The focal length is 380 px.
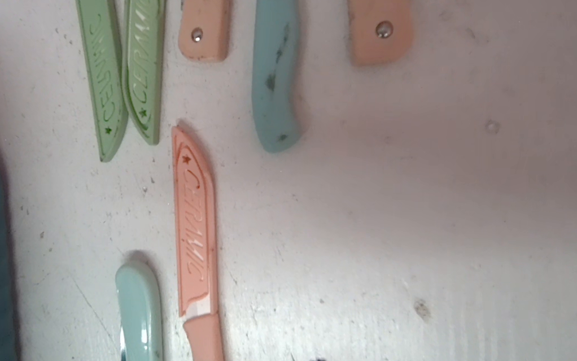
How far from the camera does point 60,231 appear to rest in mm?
195

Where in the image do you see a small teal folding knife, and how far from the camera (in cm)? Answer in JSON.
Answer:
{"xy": [143, 359], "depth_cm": 18.8}

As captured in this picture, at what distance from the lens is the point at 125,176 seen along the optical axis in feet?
0.614

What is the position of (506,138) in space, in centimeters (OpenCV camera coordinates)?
(7.8, -1.5, 16.3)

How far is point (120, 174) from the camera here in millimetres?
187

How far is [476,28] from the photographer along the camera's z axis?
16.1 centimetres

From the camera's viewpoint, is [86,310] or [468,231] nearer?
[468,231]

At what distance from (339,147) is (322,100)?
0.81 inches

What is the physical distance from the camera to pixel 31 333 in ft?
0.671

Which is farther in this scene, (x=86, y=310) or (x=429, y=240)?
(x=86, y=310)

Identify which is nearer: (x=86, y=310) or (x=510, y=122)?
(x=510, y=122)

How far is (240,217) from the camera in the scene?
18.1 cm

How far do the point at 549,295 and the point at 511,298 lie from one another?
12mm

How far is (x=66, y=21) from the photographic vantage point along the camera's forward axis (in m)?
0.184

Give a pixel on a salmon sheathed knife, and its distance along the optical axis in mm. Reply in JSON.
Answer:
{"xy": [199, 242], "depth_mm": 180}

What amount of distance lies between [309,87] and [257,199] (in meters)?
0.052

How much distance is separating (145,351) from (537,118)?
194 millimetres

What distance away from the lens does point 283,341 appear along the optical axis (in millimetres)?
184

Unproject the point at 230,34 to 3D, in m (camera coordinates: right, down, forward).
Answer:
(-0.028, -0.063, 0.172)
